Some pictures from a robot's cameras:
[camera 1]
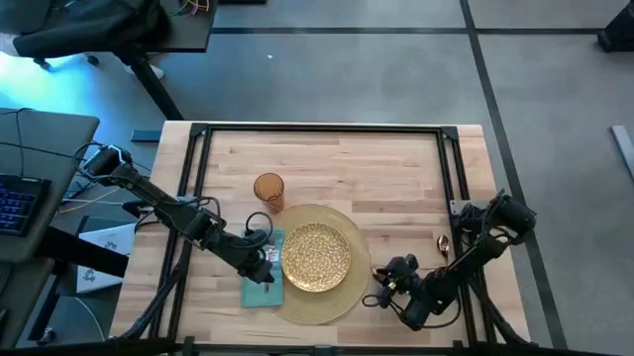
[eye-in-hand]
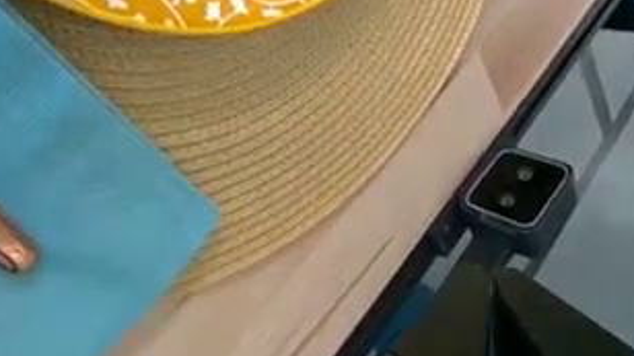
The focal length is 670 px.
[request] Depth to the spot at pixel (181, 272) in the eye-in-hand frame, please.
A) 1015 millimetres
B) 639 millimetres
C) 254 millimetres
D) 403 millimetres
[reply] C
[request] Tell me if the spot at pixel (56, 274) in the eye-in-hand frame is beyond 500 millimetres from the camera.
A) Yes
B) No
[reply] B
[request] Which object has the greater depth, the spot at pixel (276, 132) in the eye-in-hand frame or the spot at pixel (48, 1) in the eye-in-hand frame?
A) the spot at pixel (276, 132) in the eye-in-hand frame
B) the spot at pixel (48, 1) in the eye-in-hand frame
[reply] A
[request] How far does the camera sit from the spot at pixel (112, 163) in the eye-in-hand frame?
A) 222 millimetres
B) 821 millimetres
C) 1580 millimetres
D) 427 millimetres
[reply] A
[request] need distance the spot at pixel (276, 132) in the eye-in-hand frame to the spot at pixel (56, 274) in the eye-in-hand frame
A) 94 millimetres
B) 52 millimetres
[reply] A
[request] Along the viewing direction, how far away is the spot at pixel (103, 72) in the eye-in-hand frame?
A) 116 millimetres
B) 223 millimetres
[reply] B
